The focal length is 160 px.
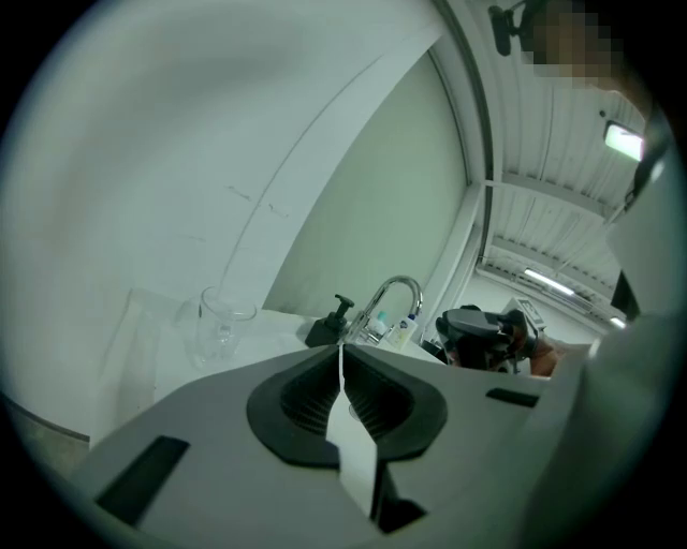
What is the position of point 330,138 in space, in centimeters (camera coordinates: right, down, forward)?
(-2.3, -26.2, 26.4)

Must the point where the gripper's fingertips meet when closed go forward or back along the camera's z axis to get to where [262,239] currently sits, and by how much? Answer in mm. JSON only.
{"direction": "forward", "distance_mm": 154}

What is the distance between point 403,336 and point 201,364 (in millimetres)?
700

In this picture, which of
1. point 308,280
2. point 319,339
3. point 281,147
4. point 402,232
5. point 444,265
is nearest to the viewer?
point 281,147

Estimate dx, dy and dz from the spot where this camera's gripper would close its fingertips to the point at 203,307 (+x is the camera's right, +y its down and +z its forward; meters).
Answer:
(-0.196, -0.006, 0.068)

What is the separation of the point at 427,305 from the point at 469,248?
144.0 centimetres

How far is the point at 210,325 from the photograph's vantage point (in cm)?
18.3

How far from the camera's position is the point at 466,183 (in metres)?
1.42

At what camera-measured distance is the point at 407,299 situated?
129.8cm

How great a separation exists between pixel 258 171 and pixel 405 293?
1.22 metres

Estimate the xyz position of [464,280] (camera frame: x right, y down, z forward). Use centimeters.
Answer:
(204.4, 13.8, 233.2)

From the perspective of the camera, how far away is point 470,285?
9.935 ft

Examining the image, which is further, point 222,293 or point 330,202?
point 330,202

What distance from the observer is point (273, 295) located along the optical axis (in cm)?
50.9

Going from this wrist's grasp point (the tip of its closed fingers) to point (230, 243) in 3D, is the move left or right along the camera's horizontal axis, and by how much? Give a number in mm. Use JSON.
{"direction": "left", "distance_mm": 190}

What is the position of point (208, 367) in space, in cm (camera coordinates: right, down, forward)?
(-18.6, 13.3, 16.8)

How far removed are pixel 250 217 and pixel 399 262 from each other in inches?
34.89

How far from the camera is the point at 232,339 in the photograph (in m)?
0.21

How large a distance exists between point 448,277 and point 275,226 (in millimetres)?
1660

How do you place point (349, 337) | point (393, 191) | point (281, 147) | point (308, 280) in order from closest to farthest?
point (281, 147)
point (349, 337)
point (308, 280)
point (393, 191)

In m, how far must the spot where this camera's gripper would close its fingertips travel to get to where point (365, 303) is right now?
0.80

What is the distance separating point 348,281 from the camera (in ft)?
2.38

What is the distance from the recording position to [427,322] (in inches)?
57.63

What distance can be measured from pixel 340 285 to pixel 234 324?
52.3cm

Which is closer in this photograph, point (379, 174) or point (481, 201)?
point (379, 174)

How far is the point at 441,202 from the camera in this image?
1090 millimetres

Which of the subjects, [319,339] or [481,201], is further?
[481,201]
